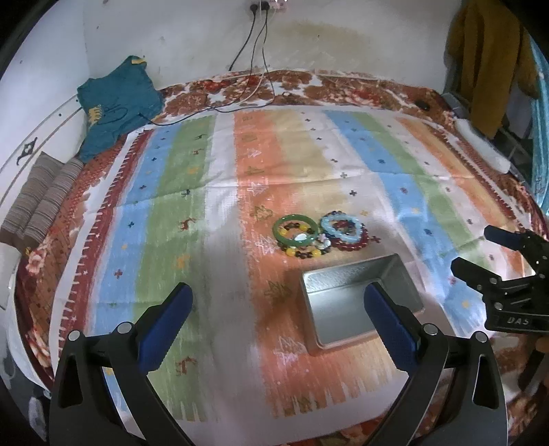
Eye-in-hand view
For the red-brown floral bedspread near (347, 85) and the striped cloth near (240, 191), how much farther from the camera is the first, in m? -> approx. 0.397 metres
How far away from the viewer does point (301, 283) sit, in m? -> approx. 0.230 metres
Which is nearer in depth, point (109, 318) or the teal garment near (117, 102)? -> point (109, 318)
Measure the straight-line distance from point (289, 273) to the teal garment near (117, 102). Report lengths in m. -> approx. 0.956 metres
